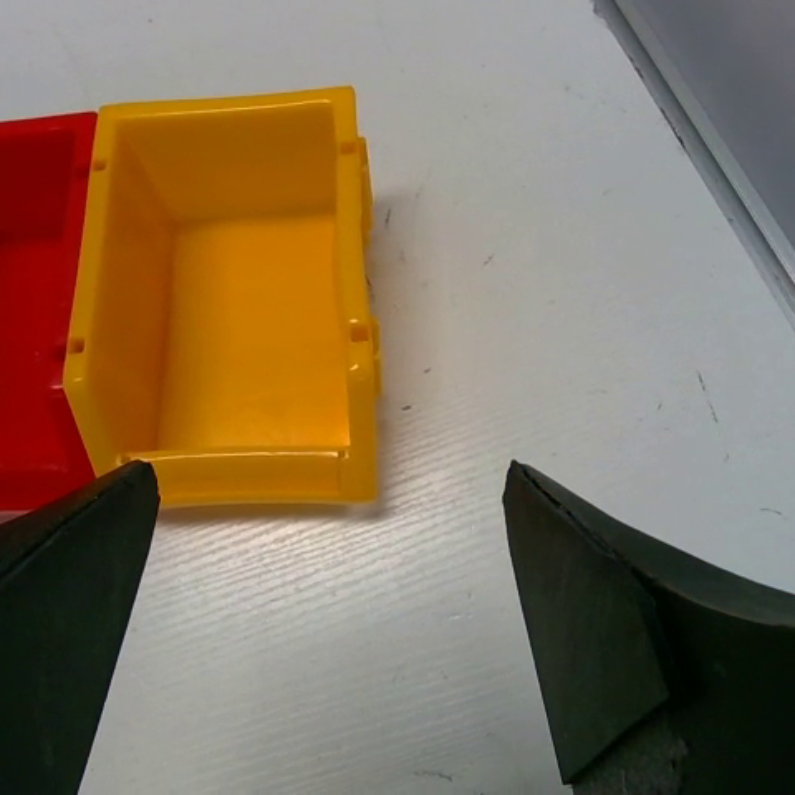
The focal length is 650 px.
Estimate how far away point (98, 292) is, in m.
0.268
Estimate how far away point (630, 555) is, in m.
0.091
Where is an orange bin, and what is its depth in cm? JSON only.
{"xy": [224, 297], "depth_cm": 34.8}
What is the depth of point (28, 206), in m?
0.342
